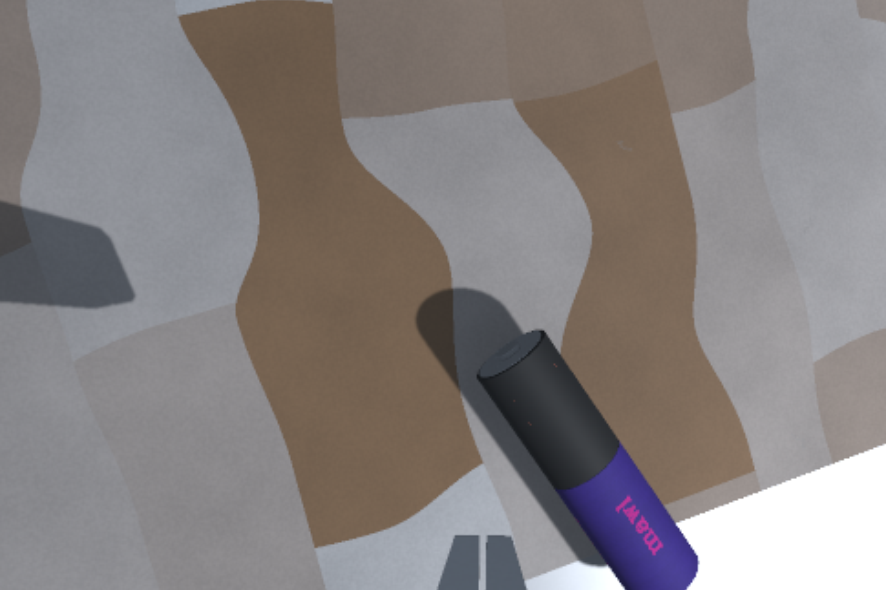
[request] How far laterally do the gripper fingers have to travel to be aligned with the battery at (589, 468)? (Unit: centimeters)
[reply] right 2.2 centimeters
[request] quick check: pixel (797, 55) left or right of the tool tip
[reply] right
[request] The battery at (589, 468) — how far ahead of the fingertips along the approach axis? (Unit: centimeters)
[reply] 4.6 centimeters
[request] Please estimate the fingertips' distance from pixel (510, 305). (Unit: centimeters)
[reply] 7.3 centimeters
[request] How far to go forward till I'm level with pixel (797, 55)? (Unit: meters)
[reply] 0.114 meters
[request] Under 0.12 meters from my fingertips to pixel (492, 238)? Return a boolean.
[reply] true
